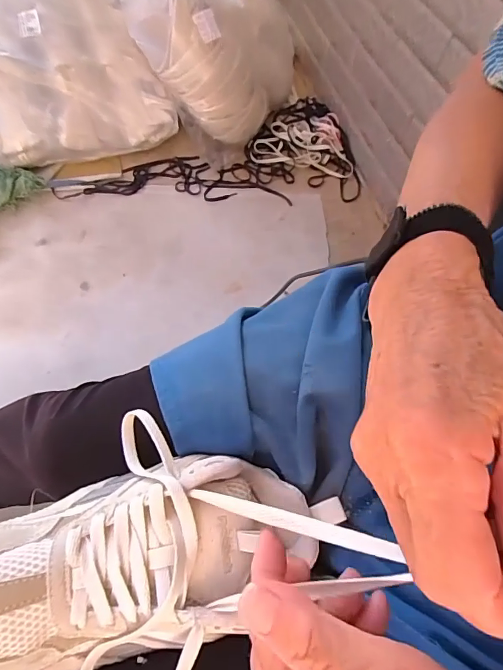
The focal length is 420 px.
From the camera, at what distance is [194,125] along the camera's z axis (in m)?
0.883

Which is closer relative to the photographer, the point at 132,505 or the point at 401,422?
the point at 401,422

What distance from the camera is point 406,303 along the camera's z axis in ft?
0.587

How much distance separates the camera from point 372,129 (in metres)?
0.847

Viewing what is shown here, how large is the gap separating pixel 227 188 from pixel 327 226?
0.240 meters

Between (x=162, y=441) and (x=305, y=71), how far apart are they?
3.805ft

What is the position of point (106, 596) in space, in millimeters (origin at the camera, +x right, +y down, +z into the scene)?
(-79, 141, 233)

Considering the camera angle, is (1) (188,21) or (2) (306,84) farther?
(2) (306,84)

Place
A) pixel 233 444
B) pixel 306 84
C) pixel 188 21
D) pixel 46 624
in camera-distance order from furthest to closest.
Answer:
1. pixel 306 84
2. pixel 188 21
3. pixel 233 444
4. pixel 46 624

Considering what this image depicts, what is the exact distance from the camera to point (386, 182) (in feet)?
2.780

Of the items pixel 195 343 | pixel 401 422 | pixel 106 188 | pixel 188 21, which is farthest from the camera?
pixel 106 188

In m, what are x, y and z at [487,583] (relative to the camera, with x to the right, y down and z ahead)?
(0.066, 0.069, 0.124)

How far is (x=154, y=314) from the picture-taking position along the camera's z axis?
0.758 m

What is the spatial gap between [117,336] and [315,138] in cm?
63.6

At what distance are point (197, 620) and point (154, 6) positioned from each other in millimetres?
1006

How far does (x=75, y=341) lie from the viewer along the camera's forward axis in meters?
0.732

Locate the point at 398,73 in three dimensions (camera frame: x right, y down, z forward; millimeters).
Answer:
(267, -476, 734)

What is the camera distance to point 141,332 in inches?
29.67

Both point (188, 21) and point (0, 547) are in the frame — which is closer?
point (0, 547)

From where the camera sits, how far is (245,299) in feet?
2.568

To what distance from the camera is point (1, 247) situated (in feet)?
2.680

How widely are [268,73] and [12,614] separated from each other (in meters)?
1.226

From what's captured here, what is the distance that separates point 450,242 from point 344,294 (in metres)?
0.156
